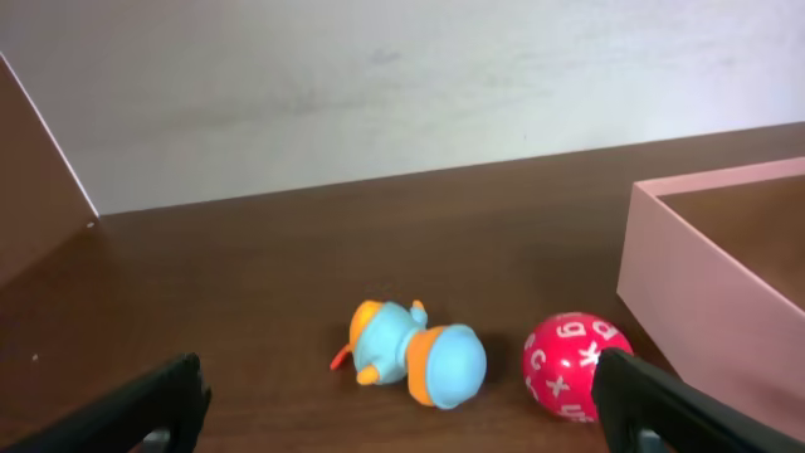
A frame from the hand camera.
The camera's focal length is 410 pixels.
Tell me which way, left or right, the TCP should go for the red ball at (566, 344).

right

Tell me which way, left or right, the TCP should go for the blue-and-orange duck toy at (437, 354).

right

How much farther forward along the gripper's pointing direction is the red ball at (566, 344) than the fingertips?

11.3cm

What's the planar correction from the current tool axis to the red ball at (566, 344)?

right 9.5cm / down 9.3cm

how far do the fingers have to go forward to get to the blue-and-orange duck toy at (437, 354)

12.3cm

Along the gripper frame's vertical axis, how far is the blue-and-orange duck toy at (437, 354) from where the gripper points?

down 11.0cm

